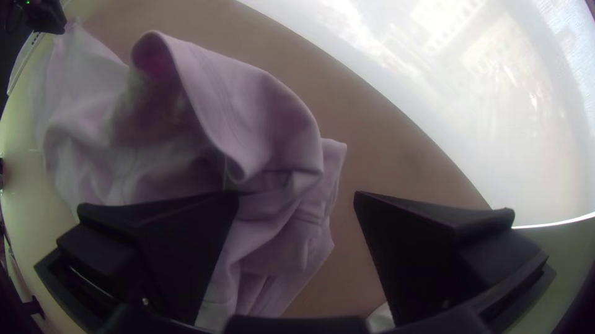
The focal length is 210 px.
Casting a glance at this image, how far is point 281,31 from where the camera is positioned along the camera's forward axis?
0.712 feet

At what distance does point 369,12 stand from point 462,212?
0.350 metres

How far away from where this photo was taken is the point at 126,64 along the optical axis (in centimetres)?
17.9

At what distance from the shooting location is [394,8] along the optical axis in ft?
0.956

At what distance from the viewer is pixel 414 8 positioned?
0.281 m

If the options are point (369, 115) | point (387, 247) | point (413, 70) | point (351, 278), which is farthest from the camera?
point (413, 70)

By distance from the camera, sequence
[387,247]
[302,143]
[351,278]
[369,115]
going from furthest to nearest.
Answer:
[369,115] → [351,278] → [302,143] → [387,247]

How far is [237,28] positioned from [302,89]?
110mm

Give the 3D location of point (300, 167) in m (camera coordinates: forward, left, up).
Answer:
(0.112, -0.001, -0.014)

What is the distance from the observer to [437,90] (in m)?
0.318

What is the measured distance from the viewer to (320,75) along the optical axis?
20.6cm

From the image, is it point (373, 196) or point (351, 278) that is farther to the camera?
point (351, 278)

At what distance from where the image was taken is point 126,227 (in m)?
0.040

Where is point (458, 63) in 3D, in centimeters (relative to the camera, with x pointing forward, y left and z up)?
(28.9, -29.5, 14.4)

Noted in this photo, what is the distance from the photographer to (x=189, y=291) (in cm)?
6.3

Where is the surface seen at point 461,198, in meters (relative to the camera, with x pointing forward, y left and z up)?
(0.188, -0.190, -0.067)

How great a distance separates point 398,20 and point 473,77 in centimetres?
17.9

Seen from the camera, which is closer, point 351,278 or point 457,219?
point 457,219

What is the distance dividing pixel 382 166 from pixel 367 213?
10.9 centimetres

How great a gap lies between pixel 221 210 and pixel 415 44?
376mm

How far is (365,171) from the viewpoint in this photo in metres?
0.184

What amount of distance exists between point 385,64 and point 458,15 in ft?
0.627
